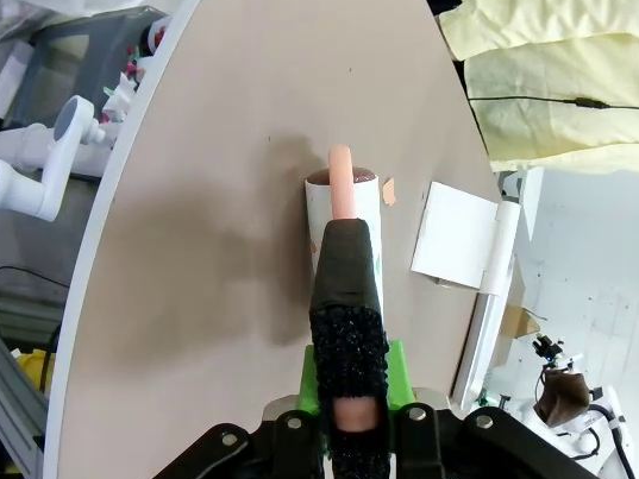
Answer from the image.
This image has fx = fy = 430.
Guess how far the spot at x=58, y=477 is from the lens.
14.2 cm
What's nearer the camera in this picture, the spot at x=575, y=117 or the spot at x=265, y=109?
the spot at x=265, y=109
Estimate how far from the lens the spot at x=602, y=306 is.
304.9 cm
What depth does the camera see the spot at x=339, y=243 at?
14.8 cm
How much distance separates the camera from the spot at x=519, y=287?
250.5 cm
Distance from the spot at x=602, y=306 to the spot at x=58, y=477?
386.1 cm
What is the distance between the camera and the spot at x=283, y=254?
25.6 cm
